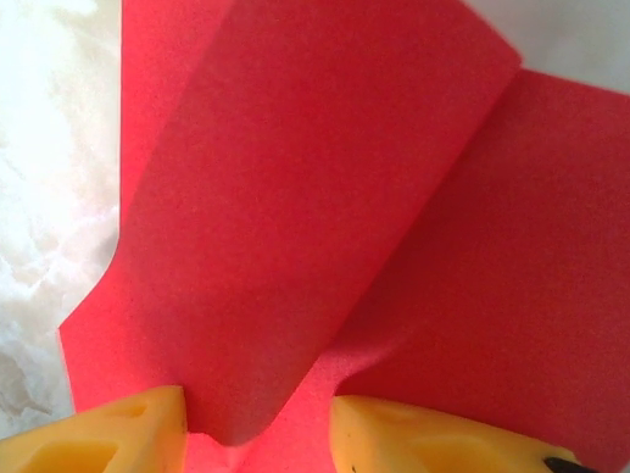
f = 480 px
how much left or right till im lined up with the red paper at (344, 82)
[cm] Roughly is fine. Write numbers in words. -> one centimetre right
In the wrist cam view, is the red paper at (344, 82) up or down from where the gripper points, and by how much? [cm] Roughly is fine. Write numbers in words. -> six centimetres up
